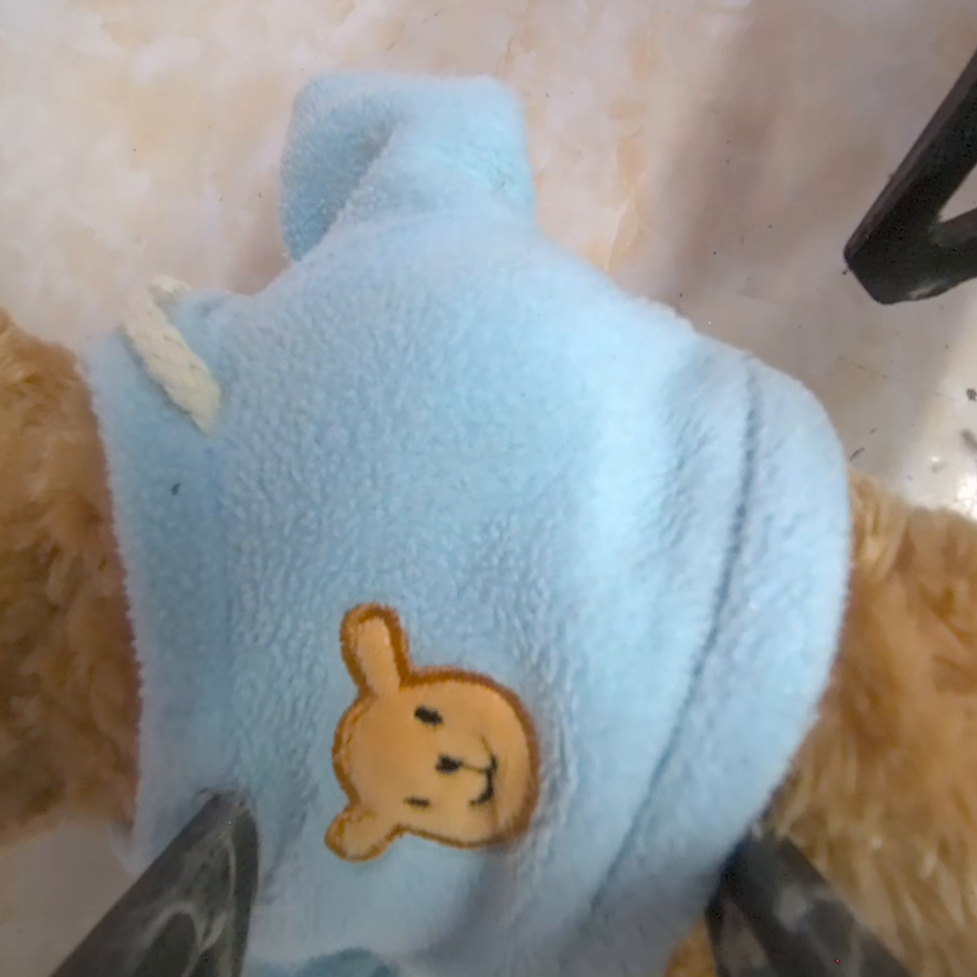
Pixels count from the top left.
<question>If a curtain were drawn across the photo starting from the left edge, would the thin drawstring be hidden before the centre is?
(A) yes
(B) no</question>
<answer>A</answer>
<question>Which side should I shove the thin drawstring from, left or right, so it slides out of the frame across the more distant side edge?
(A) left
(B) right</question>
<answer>A</answer>
